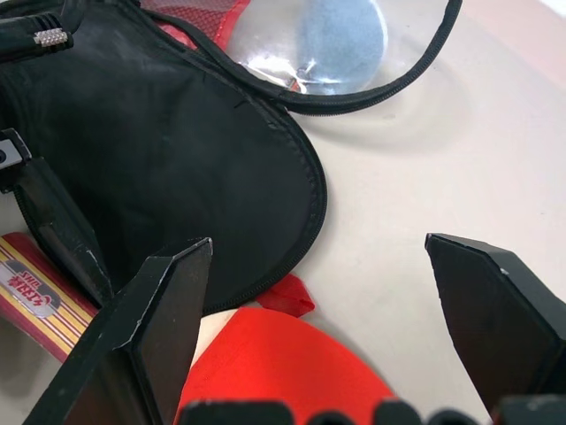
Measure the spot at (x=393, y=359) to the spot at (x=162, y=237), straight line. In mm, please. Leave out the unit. 158
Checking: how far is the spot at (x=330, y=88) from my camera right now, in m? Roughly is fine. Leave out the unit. 0.26
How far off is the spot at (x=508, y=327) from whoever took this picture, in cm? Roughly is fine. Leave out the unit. 7
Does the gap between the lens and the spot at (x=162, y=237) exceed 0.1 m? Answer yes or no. Yes
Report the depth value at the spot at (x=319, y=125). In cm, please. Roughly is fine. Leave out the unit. 29
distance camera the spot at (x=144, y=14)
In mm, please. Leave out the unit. 256
